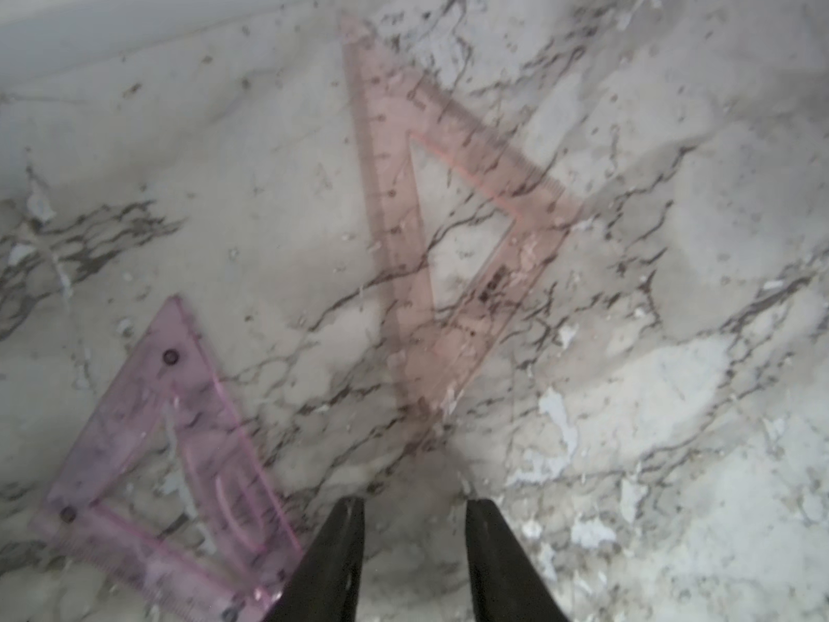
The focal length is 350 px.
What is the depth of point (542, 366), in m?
0.102
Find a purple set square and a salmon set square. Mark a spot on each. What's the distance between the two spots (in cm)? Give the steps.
Purple set square: at (228, 485), depth ≈ 9.9 cm
Salmon set square: at (383, 188), depth ≈ 10.0 cm
Difference across the image ≈ 9.1 cm
Depth difference = 10.0 - 9.9 = 0.1 cm
Distance = sqrt(difference across the image^2 + depth difference^2) = sqrt(9.1^2 + 0.1^2) = 9.1 cm
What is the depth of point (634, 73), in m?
0.103
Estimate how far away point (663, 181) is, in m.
0.103
